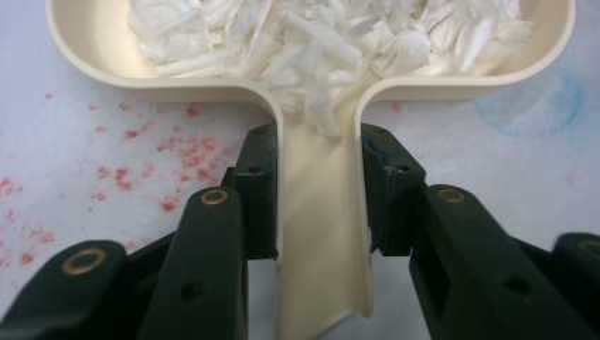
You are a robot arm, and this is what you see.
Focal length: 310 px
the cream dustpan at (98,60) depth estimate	0.104 m
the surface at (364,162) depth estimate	0.090 m
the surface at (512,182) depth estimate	0.115 m
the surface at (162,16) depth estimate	0.108 m
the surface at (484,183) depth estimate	0.115 m
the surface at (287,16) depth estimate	0.096 m
